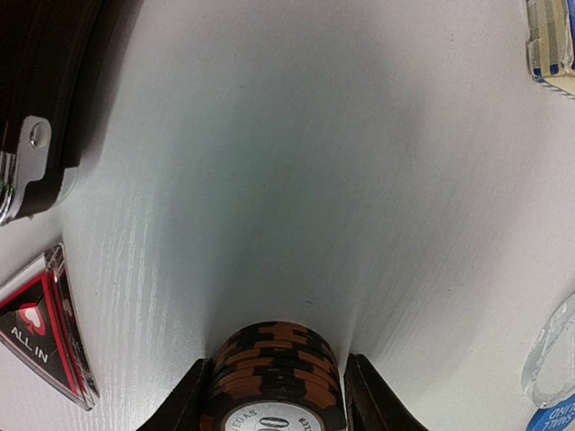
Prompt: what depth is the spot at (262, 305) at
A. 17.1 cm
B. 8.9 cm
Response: B.

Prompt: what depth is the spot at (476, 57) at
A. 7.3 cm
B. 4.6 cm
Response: A.

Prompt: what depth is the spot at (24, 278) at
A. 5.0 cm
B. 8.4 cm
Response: B.

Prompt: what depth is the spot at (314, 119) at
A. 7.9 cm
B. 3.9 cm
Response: A.

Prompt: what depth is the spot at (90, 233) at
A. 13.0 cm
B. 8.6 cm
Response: B.

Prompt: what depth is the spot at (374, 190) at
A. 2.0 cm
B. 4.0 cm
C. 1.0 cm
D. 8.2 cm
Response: D.

